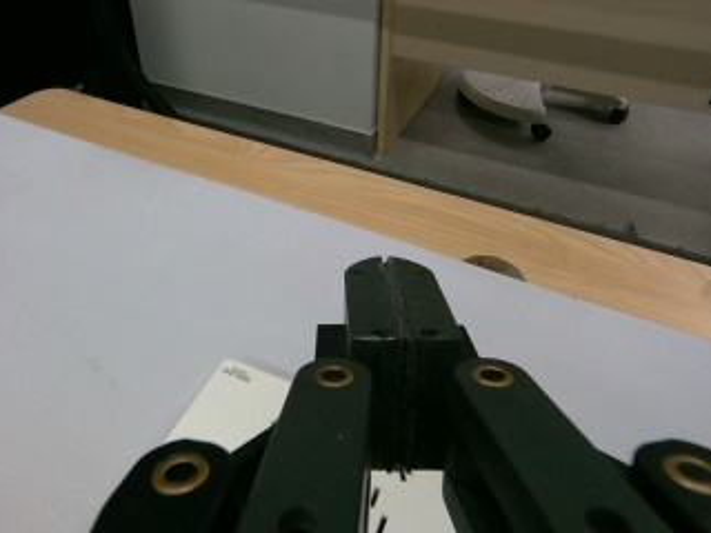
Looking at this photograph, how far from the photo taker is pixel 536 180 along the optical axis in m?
1.487

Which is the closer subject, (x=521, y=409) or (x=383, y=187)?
(x=521, y=409)

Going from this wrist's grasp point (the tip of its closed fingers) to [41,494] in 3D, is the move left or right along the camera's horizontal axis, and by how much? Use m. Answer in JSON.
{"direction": "left", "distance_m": 0.147}

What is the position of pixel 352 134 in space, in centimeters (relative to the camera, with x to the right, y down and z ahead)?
(-1.1, -42.0, 153.4)

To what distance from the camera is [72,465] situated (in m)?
0.221

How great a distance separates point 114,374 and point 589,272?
1.040 feet

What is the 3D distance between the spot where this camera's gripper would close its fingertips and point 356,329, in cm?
3.3

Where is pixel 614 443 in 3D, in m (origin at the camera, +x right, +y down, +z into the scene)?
(0.125, 0.086, 0.236)

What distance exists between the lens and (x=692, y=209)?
1399 millimetres

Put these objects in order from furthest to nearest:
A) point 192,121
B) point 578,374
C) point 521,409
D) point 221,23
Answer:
point 192,121 > point 221,23 > point 578,374 > point 521,409

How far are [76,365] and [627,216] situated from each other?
1455 millimetres

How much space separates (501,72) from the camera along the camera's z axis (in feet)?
4.219

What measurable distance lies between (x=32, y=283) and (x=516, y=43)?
4.108ft

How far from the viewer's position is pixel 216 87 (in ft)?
5.277

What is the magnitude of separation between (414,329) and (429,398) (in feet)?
0.038

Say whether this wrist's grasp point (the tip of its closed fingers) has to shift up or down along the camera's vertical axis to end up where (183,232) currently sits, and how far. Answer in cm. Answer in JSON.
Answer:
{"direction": "up", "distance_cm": 3.1}

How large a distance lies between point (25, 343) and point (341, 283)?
18.6cm

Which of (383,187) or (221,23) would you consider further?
(221,23)

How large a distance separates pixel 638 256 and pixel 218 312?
303mm

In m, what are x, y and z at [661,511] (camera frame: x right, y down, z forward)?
(0.034, 0.027, 0.054)

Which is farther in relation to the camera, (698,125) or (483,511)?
(698,125)

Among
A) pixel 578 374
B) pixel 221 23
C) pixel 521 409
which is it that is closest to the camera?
pixel 521 409

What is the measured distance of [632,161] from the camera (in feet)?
5.185

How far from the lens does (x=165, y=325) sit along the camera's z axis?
281 mm

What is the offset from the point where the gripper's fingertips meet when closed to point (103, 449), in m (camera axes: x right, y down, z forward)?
(-0.127, 0.081, 0.114)

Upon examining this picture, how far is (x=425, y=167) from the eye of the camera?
153.1 centimetres

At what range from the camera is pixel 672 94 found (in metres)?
1.161
